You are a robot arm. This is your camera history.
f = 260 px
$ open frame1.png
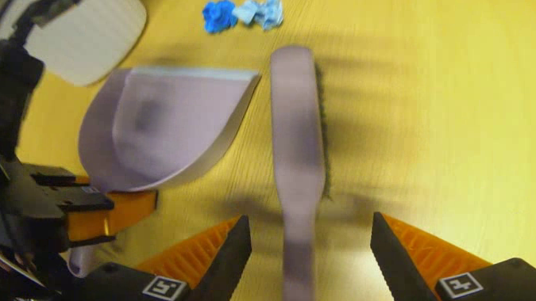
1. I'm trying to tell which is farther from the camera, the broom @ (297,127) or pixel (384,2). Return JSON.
{"value": "pixel (384,2)"}
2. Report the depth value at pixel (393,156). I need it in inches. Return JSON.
{"value_in": 7.3}
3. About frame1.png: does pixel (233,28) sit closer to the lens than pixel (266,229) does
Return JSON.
{"value": false}
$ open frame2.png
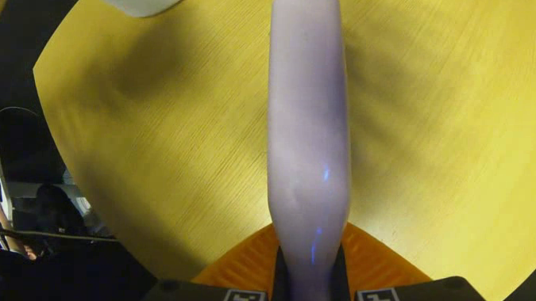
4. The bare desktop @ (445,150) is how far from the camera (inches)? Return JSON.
{"value_in": 6.7}
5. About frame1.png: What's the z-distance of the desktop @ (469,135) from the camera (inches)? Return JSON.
{"value_in": 6.6}
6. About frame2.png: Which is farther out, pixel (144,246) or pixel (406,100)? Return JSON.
{"value": "pixel (144,246)"}
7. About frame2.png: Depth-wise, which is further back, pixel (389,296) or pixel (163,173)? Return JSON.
{"value": "pixel (163,173)"}
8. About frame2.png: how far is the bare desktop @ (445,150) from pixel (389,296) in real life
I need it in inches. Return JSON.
{"value_in": 6.2}
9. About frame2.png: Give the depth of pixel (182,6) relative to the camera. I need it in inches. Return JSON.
{"value_in": 8.7}
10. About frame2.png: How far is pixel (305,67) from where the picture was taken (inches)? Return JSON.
{"value_in": 3.6}
